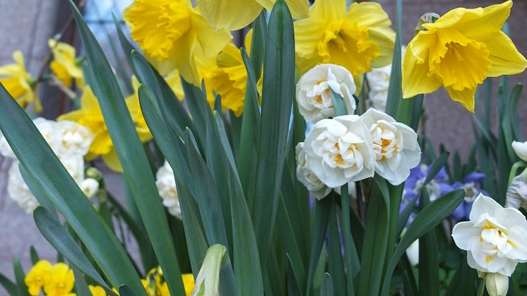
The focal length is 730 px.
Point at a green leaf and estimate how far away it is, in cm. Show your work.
Position in the image: (180, 175)
Endpoints: (146, 86), (197, 271)
Size in pixels = √((197 − 146)² + (271 − 86)²) = 192 px
Physical size ≈ 11.3 cm
Distance from the camera = focal length × physical size / size in pixels = 730 × 11.3 / 192 = 43.0 cm
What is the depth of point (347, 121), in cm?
42.3
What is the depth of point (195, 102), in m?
0.513
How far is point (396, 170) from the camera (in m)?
0.432
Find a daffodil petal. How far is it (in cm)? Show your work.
Position in the image: (417, 76)
Endpoints: (406, 49), (424, 92)
Size in pixels = √((424 − 406)² + (92 − 49)²) = 47 px
Physical size ≈ 2.7 cm
Distance from the camera = focal length × physical size / size in pixels = 730 × 2.7 / 47 = 41.9 cm
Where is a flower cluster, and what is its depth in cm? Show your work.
Position in the image: (348, 136)
Endpoints: (297, 91), (400, 183)
Size in pixels = √((400 − 297)² + (183 − 91)²) = 138 px
Physical size ≈ 8.1 cm
Distance from the camera = focal length × physical size / size in pixels = 730 × 8.1 / 138 = 42.8 cm
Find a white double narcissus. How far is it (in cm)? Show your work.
Position in the image: (392, 146)
Endpoints: (374, 109), (407, 178)
Size in pixels = √((407 − 374)² + (178 − 109)²) = 76 px
Physical size ≈ 4.5 cm
Distance from the camera = focal length × physical size / size in pixels = 730 × 4.5 / 76 = 43.2 cm
